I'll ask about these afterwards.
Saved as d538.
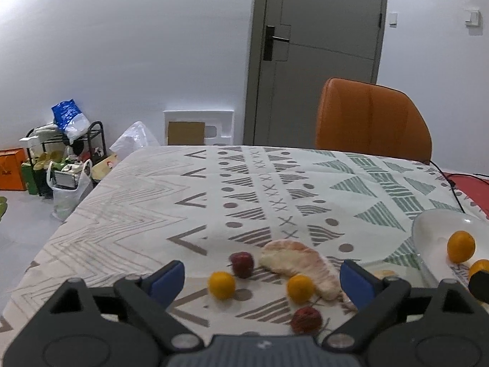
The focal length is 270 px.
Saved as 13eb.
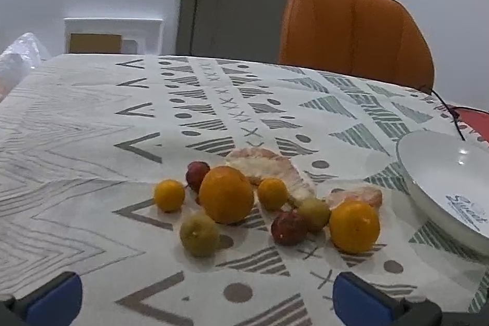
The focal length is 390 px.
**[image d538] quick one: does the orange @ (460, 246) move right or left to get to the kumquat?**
Left.

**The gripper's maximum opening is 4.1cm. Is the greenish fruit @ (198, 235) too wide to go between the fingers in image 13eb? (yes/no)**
No.

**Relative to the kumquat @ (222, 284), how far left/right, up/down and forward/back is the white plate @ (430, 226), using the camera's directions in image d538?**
25.6cm right, 3.7cm up, 8.4cm forward.

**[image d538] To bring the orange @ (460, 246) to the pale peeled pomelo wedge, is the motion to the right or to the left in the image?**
Left.

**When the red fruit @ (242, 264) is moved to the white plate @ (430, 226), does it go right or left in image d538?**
Right.

